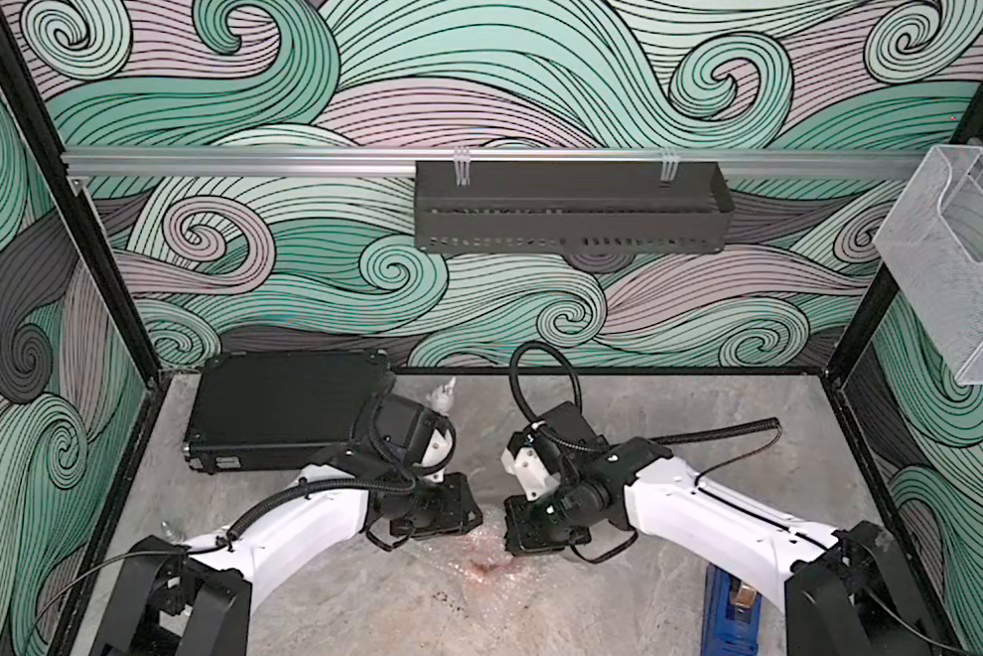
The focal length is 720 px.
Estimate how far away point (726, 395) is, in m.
1.208
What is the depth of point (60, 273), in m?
1.012
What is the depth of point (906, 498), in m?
1.103
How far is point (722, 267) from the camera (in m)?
1.125
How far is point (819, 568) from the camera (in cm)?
50.5
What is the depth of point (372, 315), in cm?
117.6
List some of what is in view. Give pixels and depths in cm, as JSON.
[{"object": "orange ceramic mug", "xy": [481, 566], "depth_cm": 88.2}, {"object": "blue tape dispenser", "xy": [729, 642], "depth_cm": 85.8}, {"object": "small pink white figurine", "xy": [441, 399], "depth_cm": 109.8}, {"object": "black hard case", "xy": [260, 398], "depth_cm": 113.4}]
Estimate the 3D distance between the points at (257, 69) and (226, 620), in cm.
72.2
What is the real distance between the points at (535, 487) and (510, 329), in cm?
44.7
